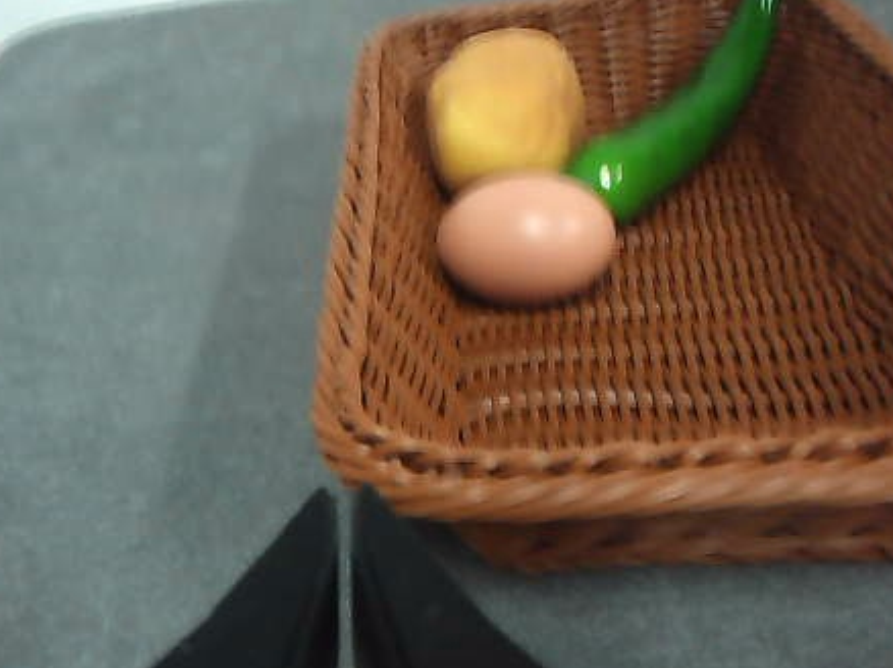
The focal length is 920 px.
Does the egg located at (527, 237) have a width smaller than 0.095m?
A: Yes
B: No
A: Yes
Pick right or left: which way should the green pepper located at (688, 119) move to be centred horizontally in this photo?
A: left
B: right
A: left
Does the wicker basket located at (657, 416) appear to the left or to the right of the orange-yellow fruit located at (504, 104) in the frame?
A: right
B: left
A: right
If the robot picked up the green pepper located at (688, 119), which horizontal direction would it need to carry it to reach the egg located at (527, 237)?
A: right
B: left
B: left
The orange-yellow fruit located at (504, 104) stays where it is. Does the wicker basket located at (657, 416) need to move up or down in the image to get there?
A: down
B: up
B: up
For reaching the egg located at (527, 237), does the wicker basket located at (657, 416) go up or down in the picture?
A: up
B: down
A: up
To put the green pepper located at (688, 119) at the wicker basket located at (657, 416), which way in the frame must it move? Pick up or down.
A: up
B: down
B: down
